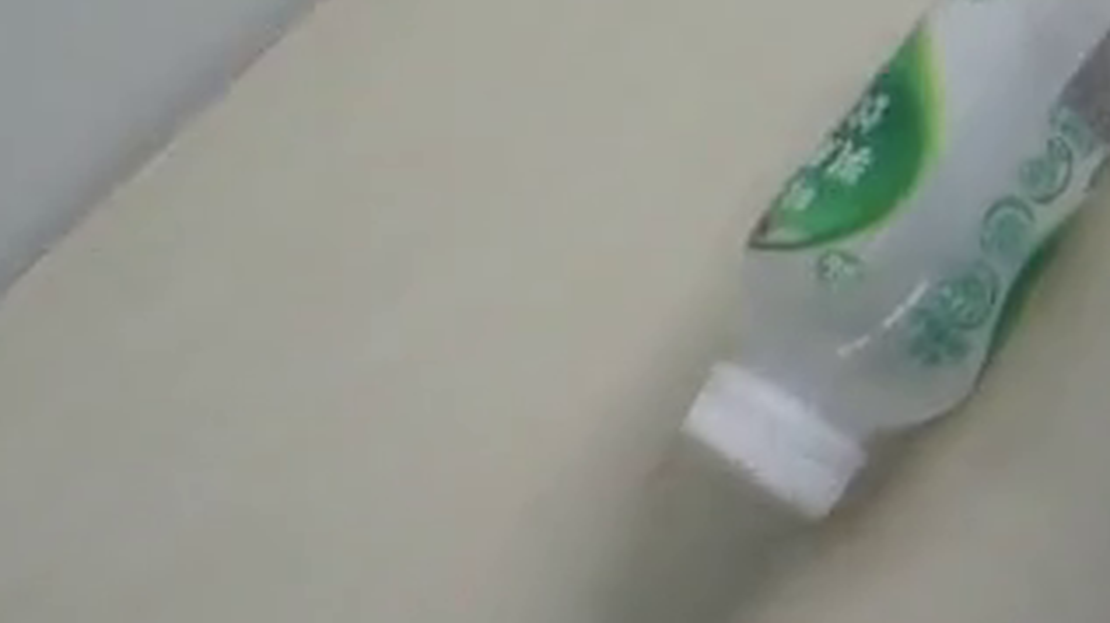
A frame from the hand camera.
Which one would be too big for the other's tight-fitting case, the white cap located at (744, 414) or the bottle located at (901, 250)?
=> the bottle
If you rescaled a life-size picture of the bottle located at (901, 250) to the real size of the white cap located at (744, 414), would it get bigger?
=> no
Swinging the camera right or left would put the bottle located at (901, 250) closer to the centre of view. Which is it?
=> right
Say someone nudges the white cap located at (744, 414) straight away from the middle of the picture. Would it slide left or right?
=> right
